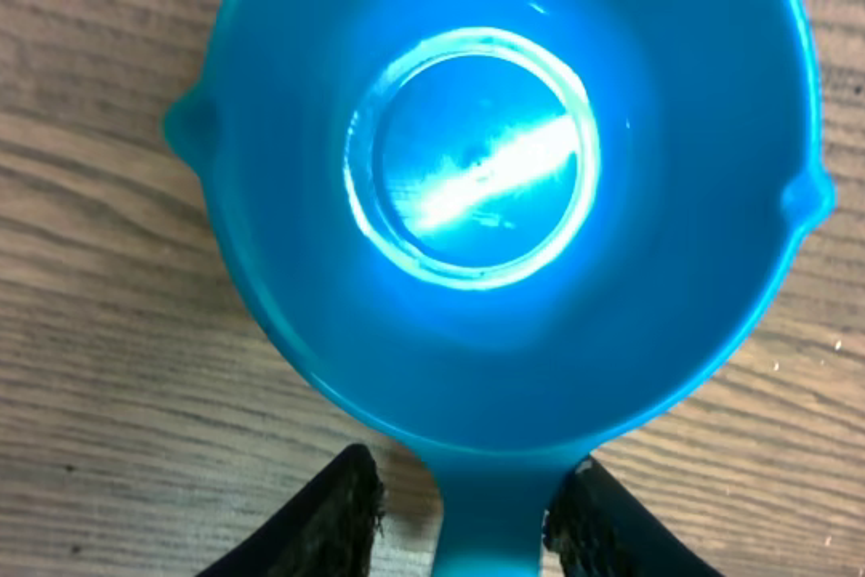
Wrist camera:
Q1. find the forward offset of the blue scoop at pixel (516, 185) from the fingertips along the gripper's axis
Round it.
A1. about 4cm

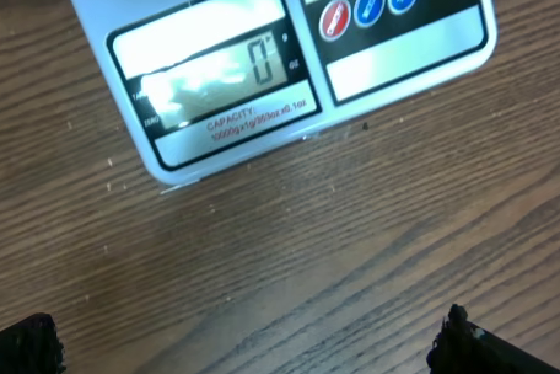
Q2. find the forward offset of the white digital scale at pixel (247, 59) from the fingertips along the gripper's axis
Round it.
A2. about 9cm

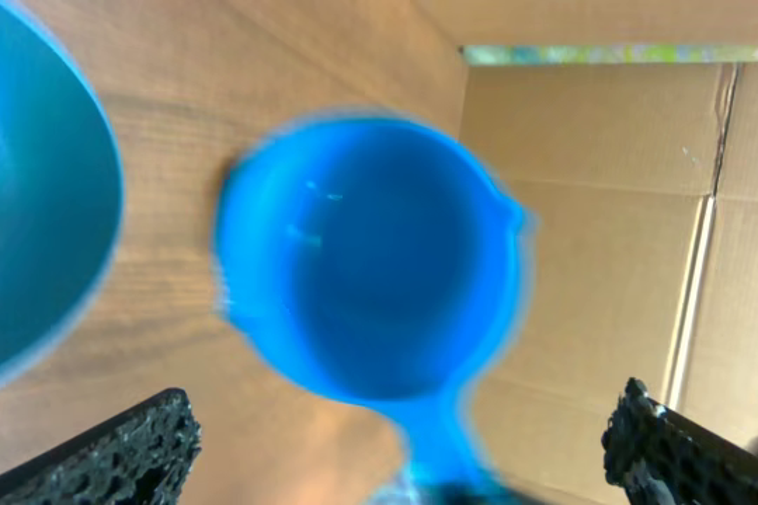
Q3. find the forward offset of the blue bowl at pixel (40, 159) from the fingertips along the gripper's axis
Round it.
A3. about 15cm

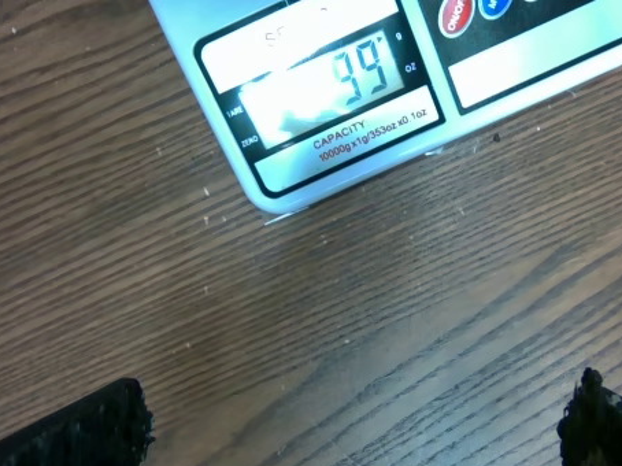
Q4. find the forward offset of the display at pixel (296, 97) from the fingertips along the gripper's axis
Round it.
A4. about 8cm

